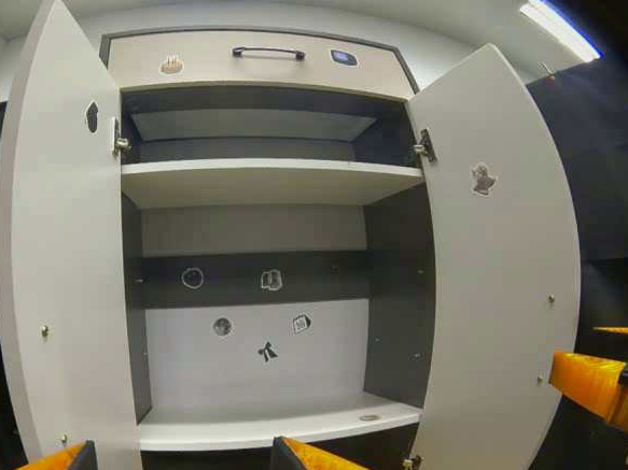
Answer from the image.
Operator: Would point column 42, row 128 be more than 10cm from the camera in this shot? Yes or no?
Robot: yes
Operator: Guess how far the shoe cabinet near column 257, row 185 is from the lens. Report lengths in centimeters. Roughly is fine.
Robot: 52cm or so.
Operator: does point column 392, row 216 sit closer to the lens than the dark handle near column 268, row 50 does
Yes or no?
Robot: no
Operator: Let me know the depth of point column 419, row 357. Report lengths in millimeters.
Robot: Maybe 510mm.
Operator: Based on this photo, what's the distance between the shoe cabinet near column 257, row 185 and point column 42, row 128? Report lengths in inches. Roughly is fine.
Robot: The distance is about 14in.
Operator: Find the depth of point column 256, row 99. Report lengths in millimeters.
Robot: Somewhere near 498mm.
